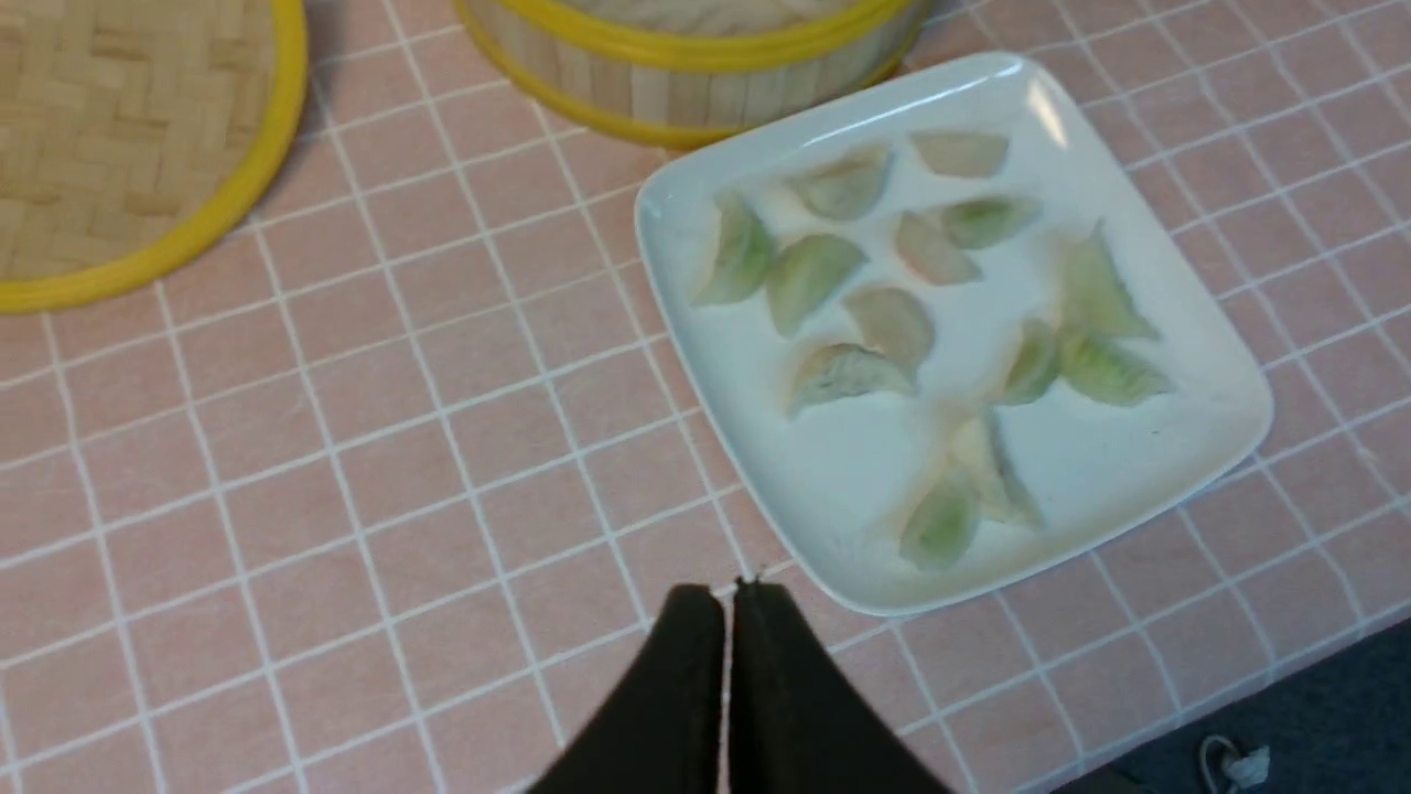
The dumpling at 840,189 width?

A gripper closing on the dumpling at 840,189 needs an opening of about 2.9 centimeters.

